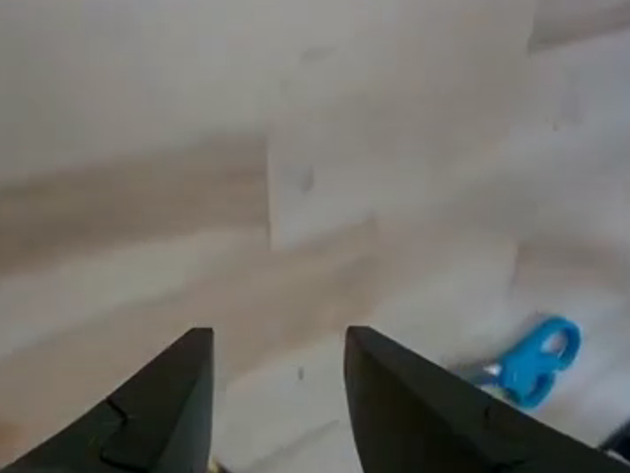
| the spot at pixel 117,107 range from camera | 137 millimetres |
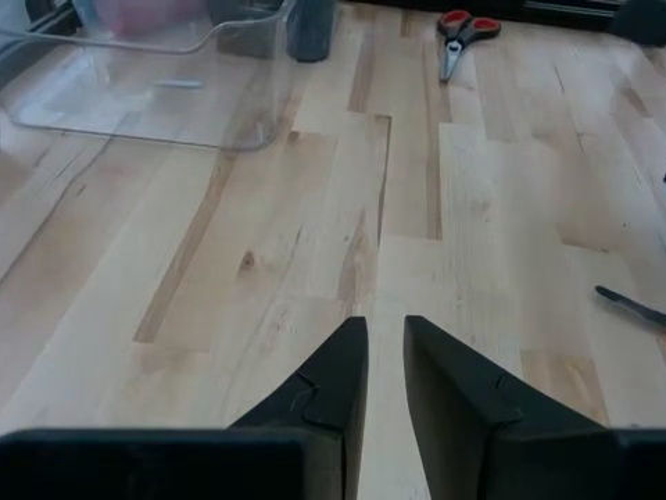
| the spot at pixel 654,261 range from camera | 309 millimetres |
